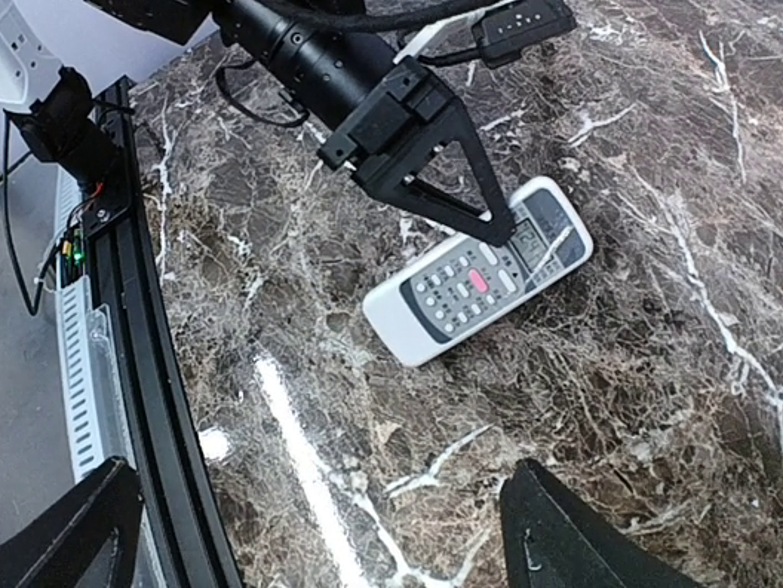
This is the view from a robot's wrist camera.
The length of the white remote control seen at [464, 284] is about 13.7cm.
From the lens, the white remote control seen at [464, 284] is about 27.9cm away.
